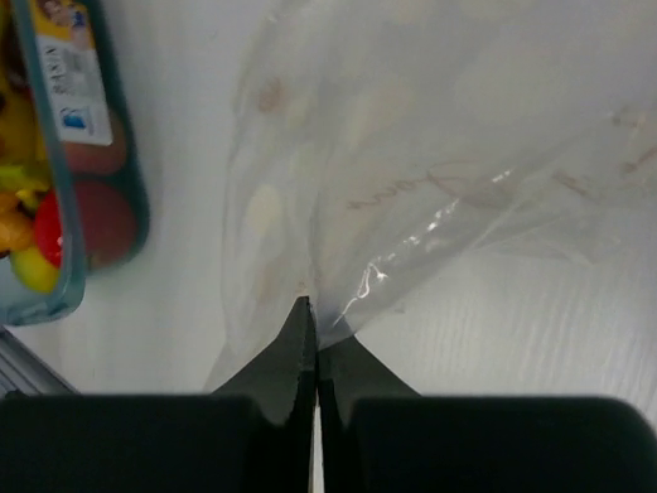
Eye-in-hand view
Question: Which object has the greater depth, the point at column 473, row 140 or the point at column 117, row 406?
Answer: point at column 473, row 140

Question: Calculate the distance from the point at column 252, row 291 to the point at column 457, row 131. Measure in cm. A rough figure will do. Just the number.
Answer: 19

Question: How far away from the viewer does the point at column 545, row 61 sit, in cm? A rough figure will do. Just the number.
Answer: 22

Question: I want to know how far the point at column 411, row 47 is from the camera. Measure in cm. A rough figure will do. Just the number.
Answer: 25

